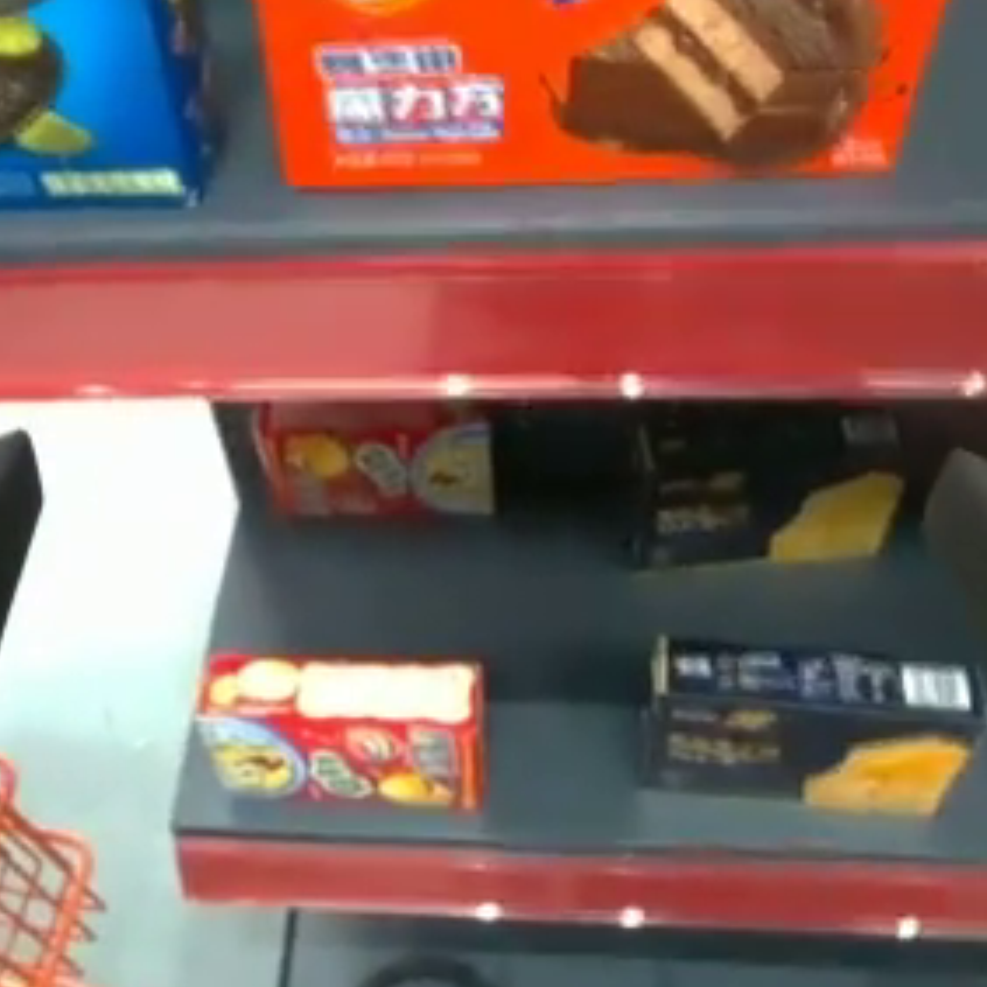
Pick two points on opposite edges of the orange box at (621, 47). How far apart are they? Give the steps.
Actual size ≈ 17.0 cm
Edges: (267, 47), (929, 47)
Size in the image = 929 − 267 = 662 px
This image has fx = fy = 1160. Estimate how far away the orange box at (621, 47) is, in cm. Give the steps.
Depth = focal length × actual size ÷ size in the image = 1160 × 17.0 ÷ 662 = 29.8 cm
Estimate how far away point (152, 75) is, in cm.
30.5
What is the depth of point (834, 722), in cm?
62.1
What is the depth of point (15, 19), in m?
0.296
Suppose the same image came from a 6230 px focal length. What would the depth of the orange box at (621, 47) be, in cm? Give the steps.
Depth = focal length × actual size ÷ size in the image = 6230 × 17.0 ÷ 662 = 160.0 cm
